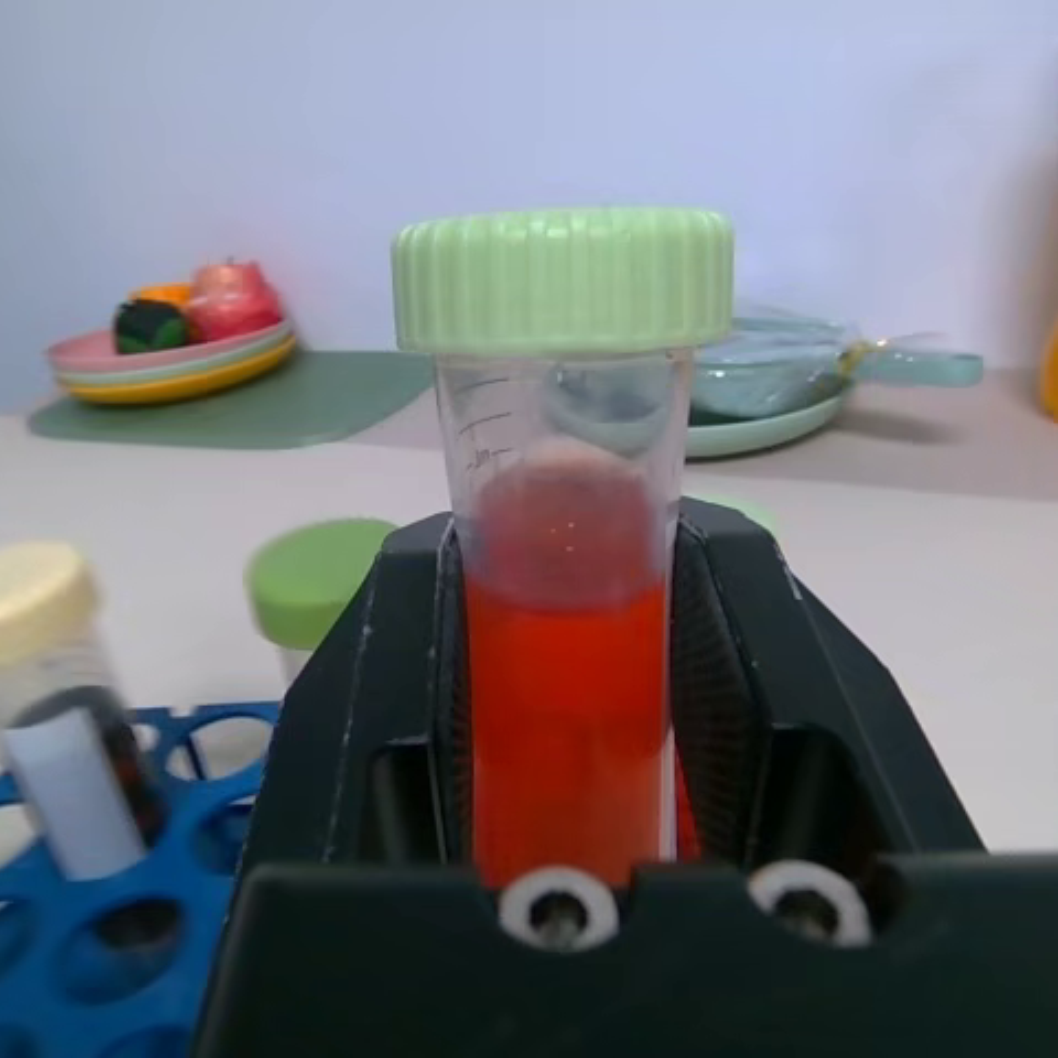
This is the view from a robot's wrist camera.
Query: Reading across the image the way English is read, which one comes later, the cream cap at (x=16, y=600) or the green cap at (x=545, y=281)?
Result: the green cap
Query: Measuring distance in pixels from the image's bottom edge, which of the green cap at (x=545, y=281) or the cream cap at (x=16, y=600) is farther?
Result: the green cap
Query: Consider two claims. First: the green cap at (x=545, y=281) is farther from the lens than the cream cap at (x=16, y=600). Second: the cream cap at (x=16, y=600) is farther from the lens than the green cap at (x=545, y=281). Which one is correct, the first claim or the second claim?
Result: the second claim
Query: If you rotated this photo by 180 degrees, would the green cap at (x=545, y=281) be the higher of the two, compared with the cream cap at (x=16, y=600)?
Result: no
Query: Pushing the cream cap at (x=16, y=600) from its left side in the image, would it travel toward the edge or the middle of the photo?
Result: the middle
